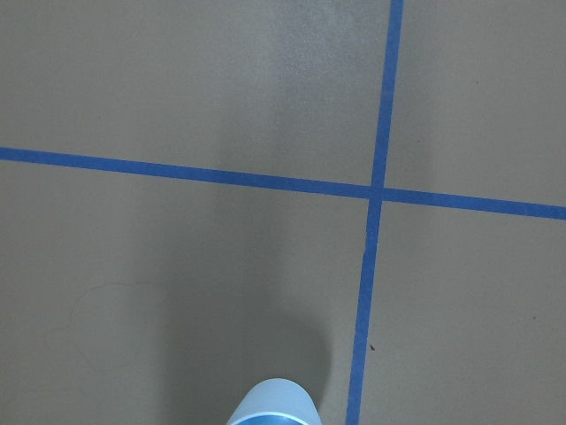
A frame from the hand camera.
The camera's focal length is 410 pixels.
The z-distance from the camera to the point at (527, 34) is 13 in.
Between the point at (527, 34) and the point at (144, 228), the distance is 13 in.
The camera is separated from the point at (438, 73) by 13 in.
